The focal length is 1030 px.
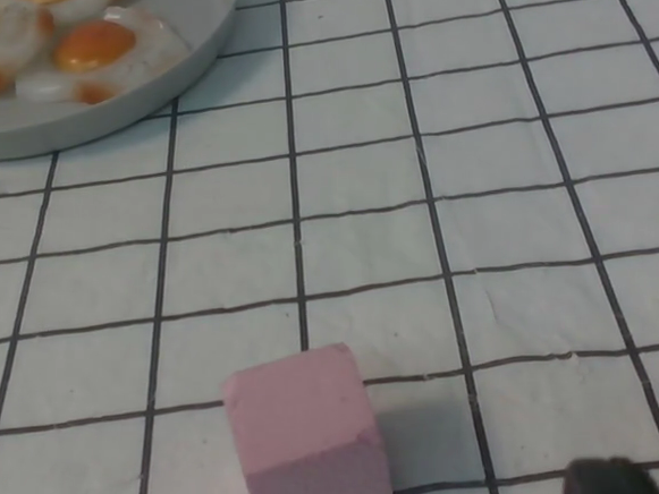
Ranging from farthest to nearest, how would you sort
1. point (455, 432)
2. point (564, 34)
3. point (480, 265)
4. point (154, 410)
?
1. point (564, 34)
2. point (480, 265)
3. point (154, 410)
4. point (455, 432)

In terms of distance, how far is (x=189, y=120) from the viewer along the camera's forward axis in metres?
0.42

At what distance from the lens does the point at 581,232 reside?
0.34m

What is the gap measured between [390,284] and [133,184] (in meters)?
0.12

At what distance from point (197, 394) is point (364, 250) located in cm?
7.8

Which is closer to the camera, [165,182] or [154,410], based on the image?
[154,410]

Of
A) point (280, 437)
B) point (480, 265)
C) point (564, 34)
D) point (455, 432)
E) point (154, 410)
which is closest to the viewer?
point (280, 437)

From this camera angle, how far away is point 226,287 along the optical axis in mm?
345

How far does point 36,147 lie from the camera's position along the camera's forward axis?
1.346ft

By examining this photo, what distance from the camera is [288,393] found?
0.852 ft

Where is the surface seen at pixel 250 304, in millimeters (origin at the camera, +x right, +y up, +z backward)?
(-26, -19, -337)

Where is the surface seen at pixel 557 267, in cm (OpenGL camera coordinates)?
(7.3, -0.7, -33.1)

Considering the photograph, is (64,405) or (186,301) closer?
(64,405)

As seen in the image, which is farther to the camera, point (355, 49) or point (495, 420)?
point (355, 49)

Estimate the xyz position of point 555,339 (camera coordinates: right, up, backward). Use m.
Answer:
(0.067, -0.028, -0.308)

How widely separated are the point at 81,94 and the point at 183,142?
0.06 metres

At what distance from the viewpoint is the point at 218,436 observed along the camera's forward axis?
0.975ft

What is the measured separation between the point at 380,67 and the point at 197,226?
0.11 m

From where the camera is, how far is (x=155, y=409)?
1.013 ft

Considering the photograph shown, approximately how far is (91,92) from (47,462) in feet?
0.62

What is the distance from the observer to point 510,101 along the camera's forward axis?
15.83 inches

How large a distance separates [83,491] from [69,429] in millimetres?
24

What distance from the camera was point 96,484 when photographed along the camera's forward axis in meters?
0.29
